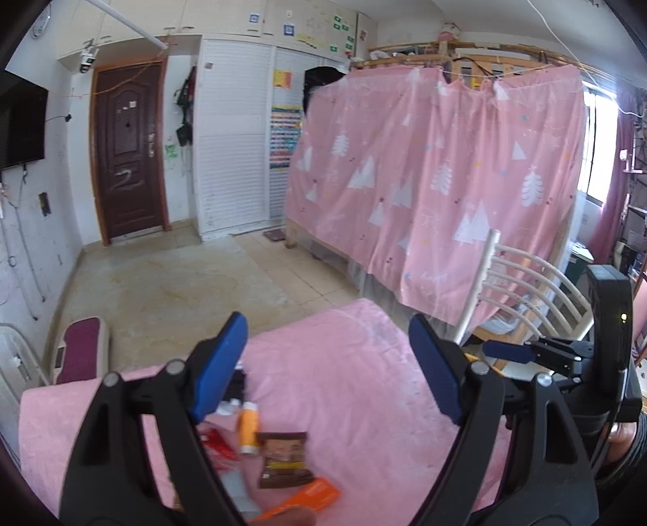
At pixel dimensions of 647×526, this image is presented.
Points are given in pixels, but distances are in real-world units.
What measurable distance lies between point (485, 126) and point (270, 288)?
164.2 centimetres

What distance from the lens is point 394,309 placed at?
142.3cm

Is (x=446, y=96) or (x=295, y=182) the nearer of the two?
(x=446, y=96)

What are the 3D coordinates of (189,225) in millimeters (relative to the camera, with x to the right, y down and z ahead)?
(-1610, -351, 2597)

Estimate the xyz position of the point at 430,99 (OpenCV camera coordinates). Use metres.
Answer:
(0.571, -0.858, 1.094)

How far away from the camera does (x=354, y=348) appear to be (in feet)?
0.971

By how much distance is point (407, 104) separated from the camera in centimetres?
121.0

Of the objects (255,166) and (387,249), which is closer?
(387,249)

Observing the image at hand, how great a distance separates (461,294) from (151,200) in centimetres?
298.1

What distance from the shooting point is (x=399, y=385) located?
248mm

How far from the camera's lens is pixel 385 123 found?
1351mm

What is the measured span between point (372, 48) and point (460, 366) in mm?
3604

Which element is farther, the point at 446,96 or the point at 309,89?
the point at 309,89

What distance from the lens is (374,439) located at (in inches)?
7.37

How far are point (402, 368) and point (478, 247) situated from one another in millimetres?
1054

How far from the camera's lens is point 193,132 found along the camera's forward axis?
178.1cm

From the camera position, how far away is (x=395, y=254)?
1365mm

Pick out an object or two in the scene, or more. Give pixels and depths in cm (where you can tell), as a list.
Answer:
- brown packet (282, 459): 15.5 cm
- orange box (310, 497)
- orange bottle (249, 429): 18.1 cm
